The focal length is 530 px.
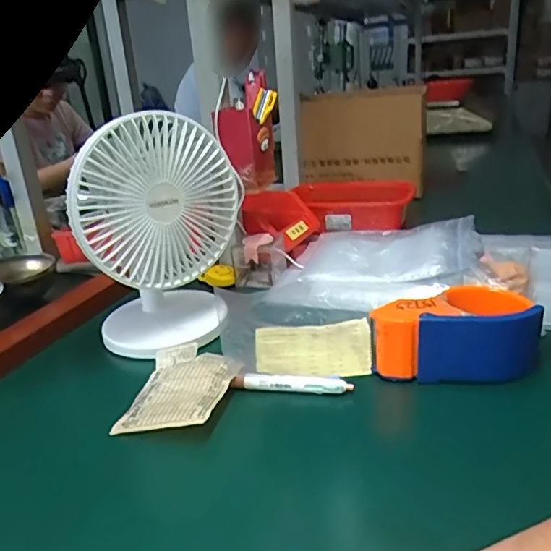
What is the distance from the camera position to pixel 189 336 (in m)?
0.535

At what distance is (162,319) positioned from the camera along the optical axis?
22.97 inches

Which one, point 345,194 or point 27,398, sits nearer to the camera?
point 27,398

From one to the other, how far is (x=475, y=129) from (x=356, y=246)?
113.1cm

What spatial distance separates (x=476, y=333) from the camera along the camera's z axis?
1.418ft

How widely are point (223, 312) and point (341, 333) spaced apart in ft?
0.433

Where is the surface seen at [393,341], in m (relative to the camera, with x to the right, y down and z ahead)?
(0.098, 0.055, 0.445)

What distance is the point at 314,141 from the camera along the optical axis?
1297 millimetres

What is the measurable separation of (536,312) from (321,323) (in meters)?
0.224

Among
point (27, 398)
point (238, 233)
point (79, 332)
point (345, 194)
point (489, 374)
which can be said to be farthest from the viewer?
point (345, 194)

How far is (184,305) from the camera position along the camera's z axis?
60.4cm

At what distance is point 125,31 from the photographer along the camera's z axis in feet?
3.307

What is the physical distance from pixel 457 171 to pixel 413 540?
125.1cm

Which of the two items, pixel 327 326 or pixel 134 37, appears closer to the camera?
pixel 327 326

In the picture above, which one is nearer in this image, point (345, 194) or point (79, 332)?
point (79, 332)

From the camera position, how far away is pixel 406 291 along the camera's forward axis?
22.68 inches

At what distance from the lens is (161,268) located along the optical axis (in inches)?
20.50

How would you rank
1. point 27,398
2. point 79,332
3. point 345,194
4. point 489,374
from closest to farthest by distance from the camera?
1. point 489,374
2. point 27,398
3. point 79,332
4. point 345,194

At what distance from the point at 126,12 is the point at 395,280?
758 millimetres

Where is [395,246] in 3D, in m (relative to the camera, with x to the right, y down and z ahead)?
(0.145, -0.034, 0.640)

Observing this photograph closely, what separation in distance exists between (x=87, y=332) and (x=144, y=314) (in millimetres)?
64

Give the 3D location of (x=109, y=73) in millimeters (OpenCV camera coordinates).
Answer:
(-336, -409, 1078)

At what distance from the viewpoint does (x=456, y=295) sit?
47.2cm
